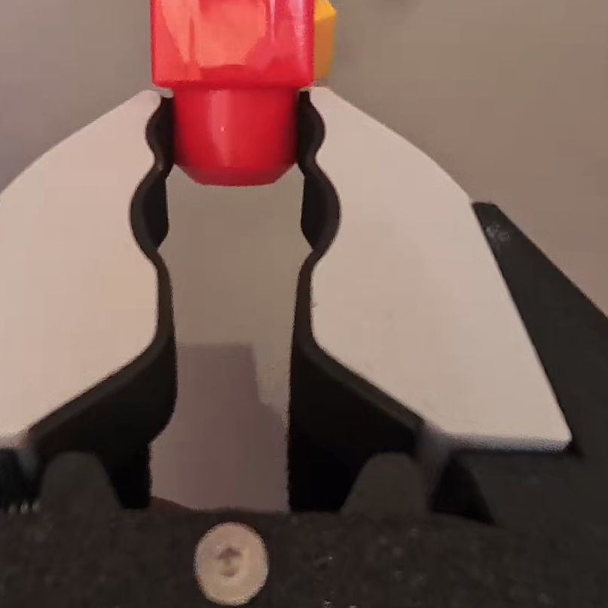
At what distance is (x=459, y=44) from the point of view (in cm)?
27.2

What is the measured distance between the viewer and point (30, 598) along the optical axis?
53mm

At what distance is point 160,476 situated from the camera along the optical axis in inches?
7.88

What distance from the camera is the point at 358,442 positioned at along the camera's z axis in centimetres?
7.8

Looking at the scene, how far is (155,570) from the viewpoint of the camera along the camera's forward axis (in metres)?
0.055

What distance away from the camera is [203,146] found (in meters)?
0.115

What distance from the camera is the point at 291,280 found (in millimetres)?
225

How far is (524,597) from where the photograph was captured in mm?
57

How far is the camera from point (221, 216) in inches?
9.13
